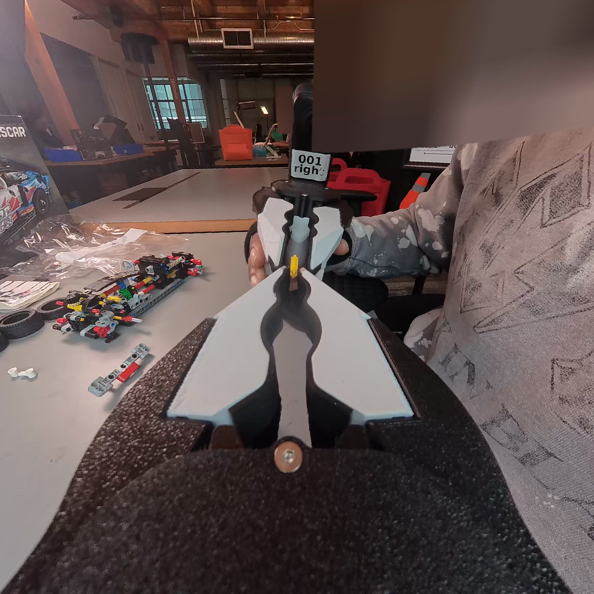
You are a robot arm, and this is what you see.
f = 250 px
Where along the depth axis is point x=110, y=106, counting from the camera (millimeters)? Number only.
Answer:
4163
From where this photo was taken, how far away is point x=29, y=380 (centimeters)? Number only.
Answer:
28.0
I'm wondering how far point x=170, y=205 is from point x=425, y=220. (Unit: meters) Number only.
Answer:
0.772
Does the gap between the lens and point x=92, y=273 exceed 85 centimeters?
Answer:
No.
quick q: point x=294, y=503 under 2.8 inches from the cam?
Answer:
Yes.
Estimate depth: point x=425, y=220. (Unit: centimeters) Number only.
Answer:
35.6
